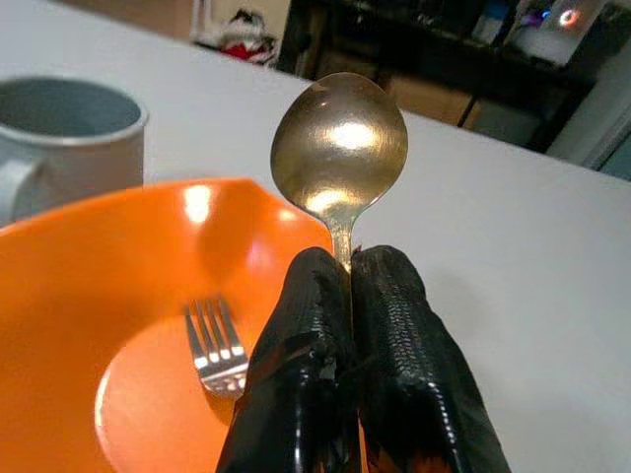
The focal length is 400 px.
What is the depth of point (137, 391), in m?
0.188
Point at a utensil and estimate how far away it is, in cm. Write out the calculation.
Pixel: (340, 140)
Opposite edges: (276, 131), (386, 189)
Span in the image = √((386 − 276)² + (189 − 131)²) = 124 px
True span ≈ 3.9 cm
Distance = focal length × true span / span in the image = 400 × 3.9 / 124 = 12.6 cm
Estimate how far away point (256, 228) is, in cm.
23.5
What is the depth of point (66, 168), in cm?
19.7
